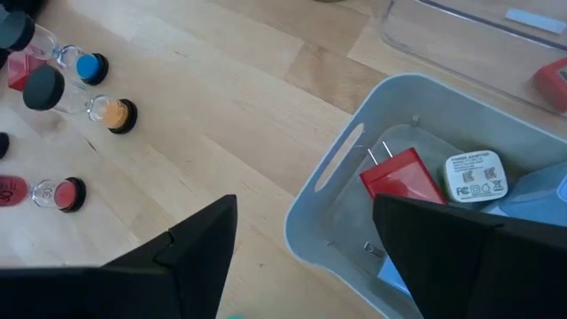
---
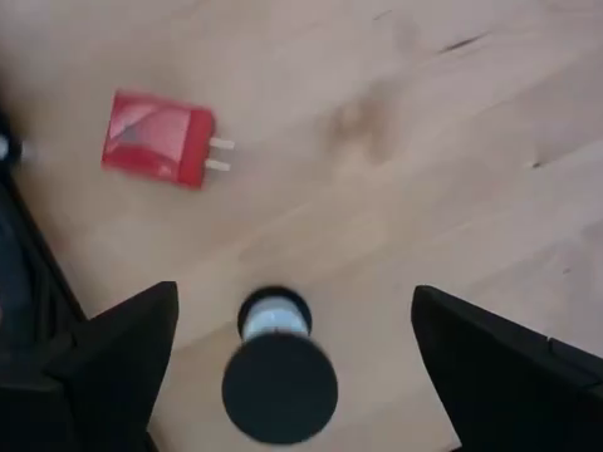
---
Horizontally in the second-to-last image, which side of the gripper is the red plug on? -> Right
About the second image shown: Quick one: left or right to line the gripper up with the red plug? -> Left
